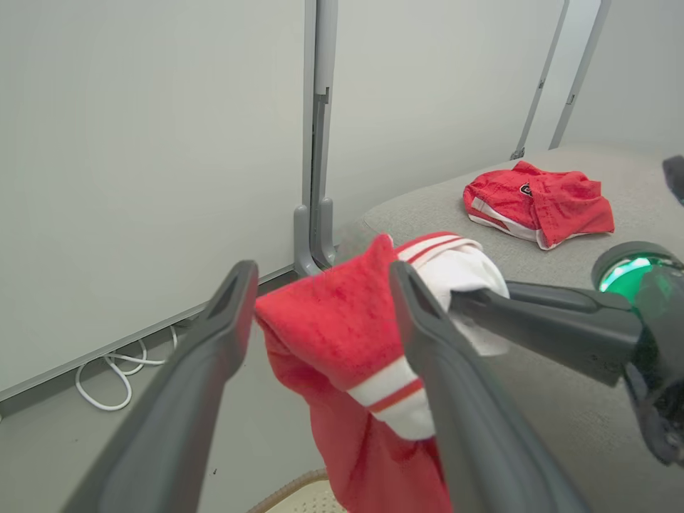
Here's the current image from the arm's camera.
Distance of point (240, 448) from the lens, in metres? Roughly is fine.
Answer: It's roughly 0.59 metres from the lens.
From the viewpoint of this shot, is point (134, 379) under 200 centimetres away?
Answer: Yes.
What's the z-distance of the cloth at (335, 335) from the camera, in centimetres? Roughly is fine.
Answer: I'd say 13 centimetres.
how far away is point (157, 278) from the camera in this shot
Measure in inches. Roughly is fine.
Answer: Around 26 inches.
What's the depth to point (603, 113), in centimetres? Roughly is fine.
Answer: It's roughly 128 centimetres from the lens.
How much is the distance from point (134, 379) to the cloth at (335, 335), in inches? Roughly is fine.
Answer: Close to 29 inches.
